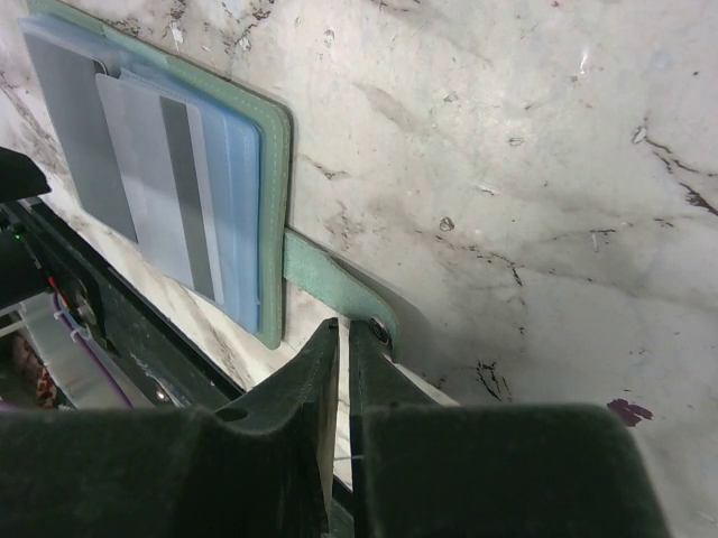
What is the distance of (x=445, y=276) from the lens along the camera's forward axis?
11.8cm

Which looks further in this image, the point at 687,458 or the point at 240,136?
the point at 240,136

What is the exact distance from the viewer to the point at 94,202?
8.61 inches

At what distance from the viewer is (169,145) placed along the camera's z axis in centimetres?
15.5

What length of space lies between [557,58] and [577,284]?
0.046 m

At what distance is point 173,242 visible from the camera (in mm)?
188

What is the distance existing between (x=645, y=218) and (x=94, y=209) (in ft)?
0.780

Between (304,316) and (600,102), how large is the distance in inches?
4.82

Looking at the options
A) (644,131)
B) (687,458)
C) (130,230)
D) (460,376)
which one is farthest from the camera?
(130,230)

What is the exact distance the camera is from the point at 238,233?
15.7 centimetres

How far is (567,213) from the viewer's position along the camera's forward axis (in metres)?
0.090

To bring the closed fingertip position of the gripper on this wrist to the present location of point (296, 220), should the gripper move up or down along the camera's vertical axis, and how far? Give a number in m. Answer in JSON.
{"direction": "up", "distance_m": 0.037}

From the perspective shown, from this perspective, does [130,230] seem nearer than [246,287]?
No

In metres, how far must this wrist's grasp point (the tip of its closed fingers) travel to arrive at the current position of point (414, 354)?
0.025

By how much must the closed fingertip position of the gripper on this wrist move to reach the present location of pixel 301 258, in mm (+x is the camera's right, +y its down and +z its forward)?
(-15, -24, 2)

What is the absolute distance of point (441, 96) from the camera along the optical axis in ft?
0.315

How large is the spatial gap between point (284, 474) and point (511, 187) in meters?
0.072

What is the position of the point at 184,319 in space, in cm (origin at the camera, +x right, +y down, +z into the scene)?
(-10.5, 2.8, 25.8)

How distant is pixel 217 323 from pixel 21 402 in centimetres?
268.3

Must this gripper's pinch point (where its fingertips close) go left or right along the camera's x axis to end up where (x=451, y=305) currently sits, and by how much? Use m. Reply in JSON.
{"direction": "right", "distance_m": 0.030}

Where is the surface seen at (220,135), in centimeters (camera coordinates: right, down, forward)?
(-4.4, -4.3, 13.7)

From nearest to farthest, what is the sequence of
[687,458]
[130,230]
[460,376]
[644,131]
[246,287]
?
[644,131] < [687,458] < [460,376] < [246,287] < [130,230]

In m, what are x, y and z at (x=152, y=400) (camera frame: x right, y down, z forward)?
(-0.188, 0.115, 0.389)

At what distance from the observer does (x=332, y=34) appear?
0.349ft

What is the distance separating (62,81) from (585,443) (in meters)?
0.225

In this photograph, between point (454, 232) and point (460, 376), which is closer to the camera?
point (454, 232)

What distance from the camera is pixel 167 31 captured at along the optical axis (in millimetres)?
147
